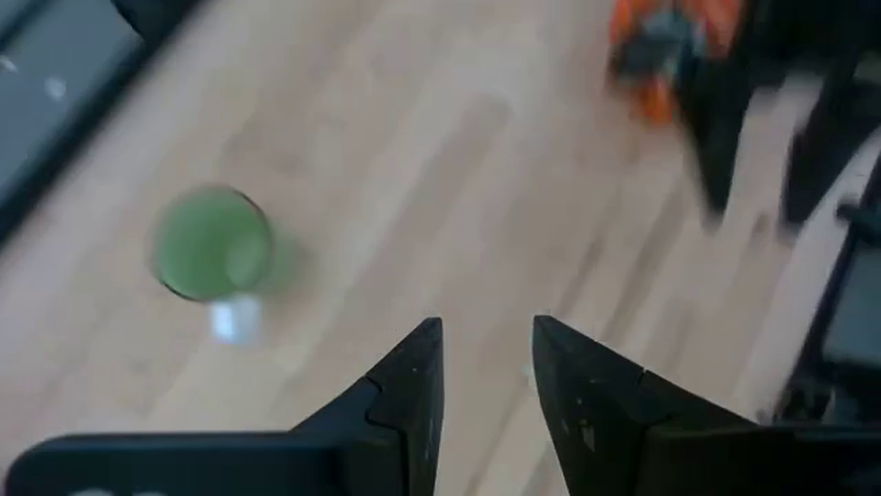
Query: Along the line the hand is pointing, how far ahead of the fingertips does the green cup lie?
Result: About 24.4 cm along the axis.
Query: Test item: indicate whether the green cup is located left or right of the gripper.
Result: Pretty sure it's left.
